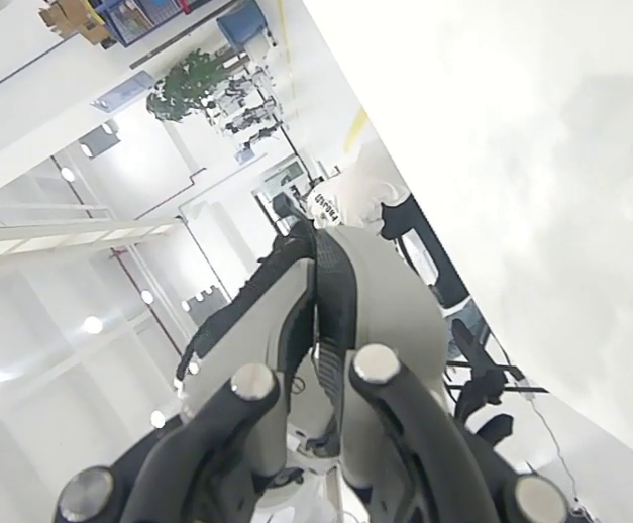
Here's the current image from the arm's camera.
From the camera, how far is the surface at <439, 148>? [m] About 0.4 metres from the camera.
Distance from camera to the surface at <155, 177>: does it exceed 9.9 metres? Nope.
Depth estimate for the surface at <182, 31>, please. [m] It's roughly 4.6 metres from the lens.
is the surface at <174, 236> behind the surface at <113, 504> depth-wise Yep.
How far does the surface at <87, 339> lie from the point of view of this shot? [m] 5.7 metres from the camera.
Find the real distance, not the image one, between the surface at <87, 339> and the surface at <182, 31>. [m] roughly 3.9 metres
